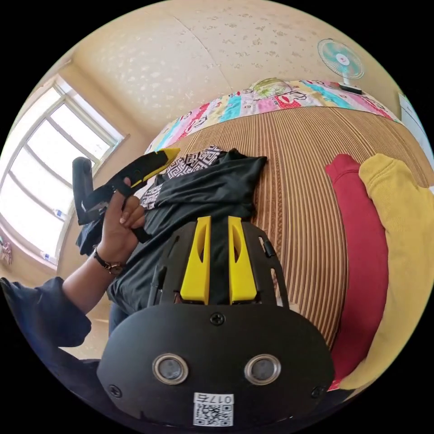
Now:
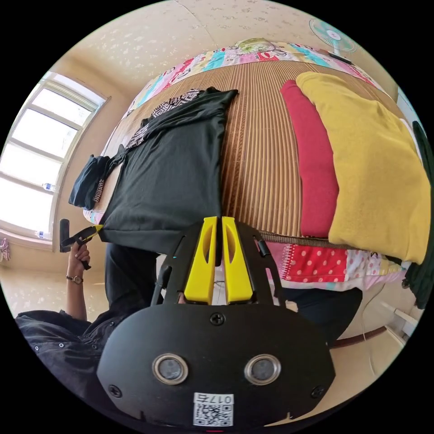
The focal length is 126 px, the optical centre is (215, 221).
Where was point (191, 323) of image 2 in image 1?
on the gripper
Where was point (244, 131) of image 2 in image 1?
[283, 238]
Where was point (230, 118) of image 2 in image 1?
[263, 209]
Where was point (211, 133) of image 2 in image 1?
hidden
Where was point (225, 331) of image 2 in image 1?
on the gripper
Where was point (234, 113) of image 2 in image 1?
[267, 199]
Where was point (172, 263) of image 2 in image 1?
on the gripper
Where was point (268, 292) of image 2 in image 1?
on the gripper
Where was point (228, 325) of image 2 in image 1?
on the gripper
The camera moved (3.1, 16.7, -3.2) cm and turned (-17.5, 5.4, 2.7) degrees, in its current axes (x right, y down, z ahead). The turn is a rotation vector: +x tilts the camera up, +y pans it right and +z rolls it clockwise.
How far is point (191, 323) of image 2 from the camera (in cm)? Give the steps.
In image 1: it moves with the camera, so can't triangulate
Depth ≈ 4.2 cm
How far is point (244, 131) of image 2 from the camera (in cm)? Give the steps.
In image 1: (283, 238)
Lens distortion: too large to triangulate
Depth ≈ 24.4 cm
